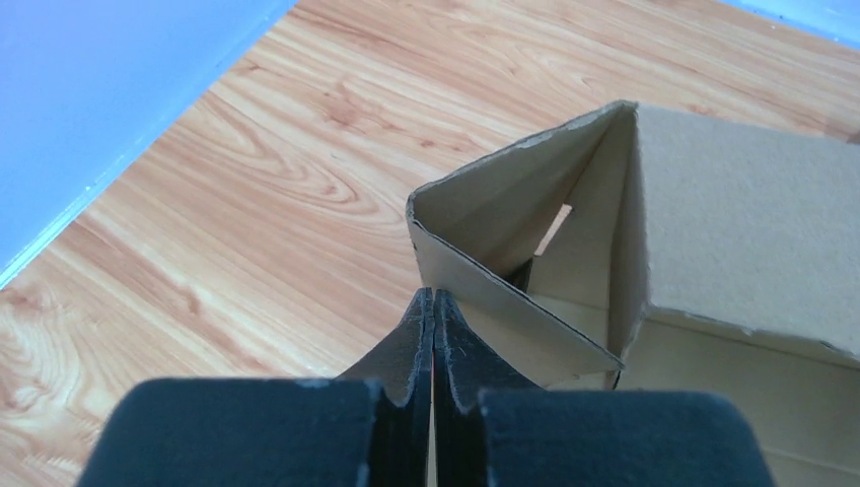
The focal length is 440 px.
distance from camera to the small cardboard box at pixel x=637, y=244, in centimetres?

9.3 centimeters.

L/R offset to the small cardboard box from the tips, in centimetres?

4.4 centimeters to the right.

